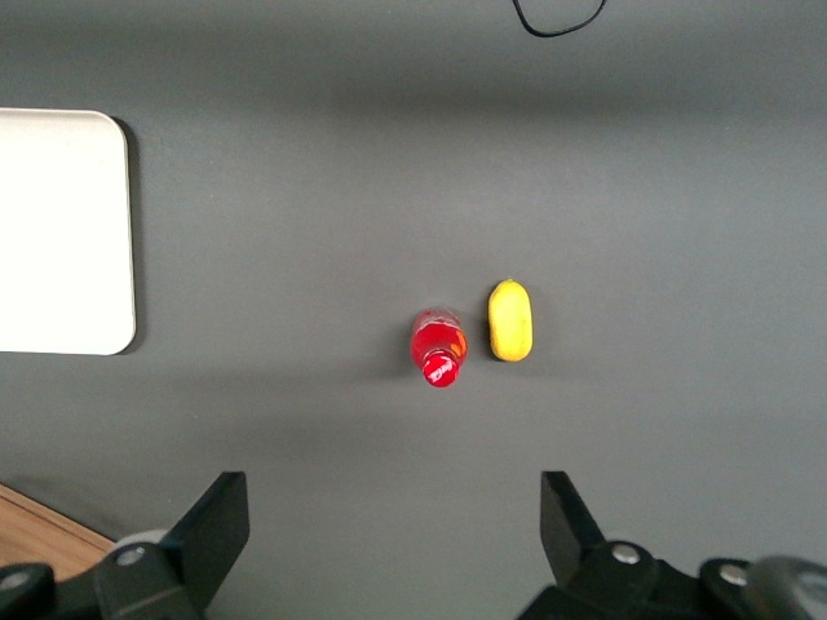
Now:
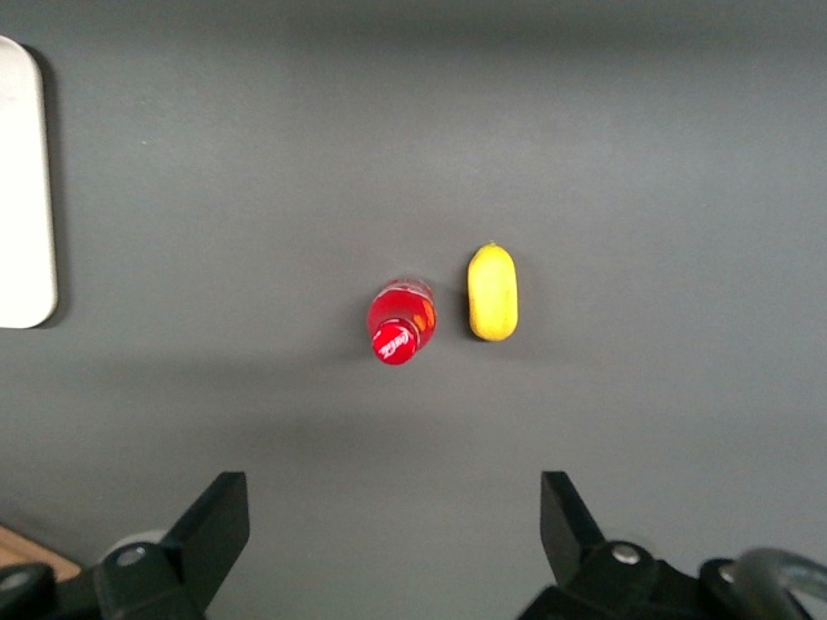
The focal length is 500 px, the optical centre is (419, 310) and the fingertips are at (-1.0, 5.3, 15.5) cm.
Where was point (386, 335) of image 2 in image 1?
[434, 364]
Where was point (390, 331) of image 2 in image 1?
[437, 360]
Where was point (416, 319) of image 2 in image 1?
[453, 348]
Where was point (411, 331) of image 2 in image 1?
[453, 359]
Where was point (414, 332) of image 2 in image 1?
[454, 360]
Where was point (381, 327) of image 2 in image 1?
[430, 357]
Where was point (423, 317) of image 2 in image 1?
[458, 345]
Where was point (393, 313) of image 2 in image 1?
[436, 344]
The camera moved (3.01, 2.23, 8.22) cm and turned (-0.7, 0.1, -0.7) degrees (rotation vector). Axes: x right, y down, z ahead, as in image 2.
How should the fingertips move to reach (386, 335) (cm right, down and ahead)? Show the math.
In image 1: (434, 364)
Lens distortion: small
Corrected for the turn = (434, 364) rotated by (0.7, -0.1, 0.7) degrees = (432, 358)
Shift in x = 432 - 386 = 46 px
Pixels from centre = 432 - 419 = 13 px
Depth = (focal length · move right - pixels from centre · move ahead) / shift = (500 · 3.01 - 13 · 8.22) / 46 = (1505 - 106.86) / 46 = 1398.14 / 46 = 30.4 cm
Right of the camera = (x - centre x) · depth / focal length = (386 - 419) · 30.4 / 500 = -2.0 cm
Down from the camera = (y - centre y) · depth / focal length = (335 - 310) · 30.4 / 500 = 1.5 cm
Offset = (right, down, depth) - fingertips = (-2.0, 1.5, 30.4) - (-1.0, 5.3, 15.5) = (-1.0, -3.8, 14.9) cm
Is that point where the fingertips would close? no
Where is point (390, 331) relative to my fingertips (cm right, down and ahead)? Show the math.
In image 1: (437, 360)
Lens distortion: small
Corrected for the turn = (437, 360) rotated by (0.7, -0.1, 0.7) degrees = (436, 354)
Shift in x = 436 - 390 = 46 px
Pixels from centre = 436 - 419 = 17 px
Depth = (focal length · move right - pixels from centre · move ahead) / shift = (500 · 3.01 - 17 · 8.22) / 46 = (1505 - 139.74) / 46 = 1365.26 / 46 = 29.7 cm
Right of the camera = (x - centre x) · depth / focal length = (390 - 419) · 29.7 / 500 = -1.7 cm
Down from the camera = (y - centre y) · depth / focal length = (331 - 310) · 29.7 / 500 = 1.2 cm
Offset = (right, down, depth) - fingertips = (-1.7, 1.2, 29.7) - (-1.0, 5.3, 15.5) = (-0.7, -4.1, 14.2) cm
Is that point where the fingertips would close? no
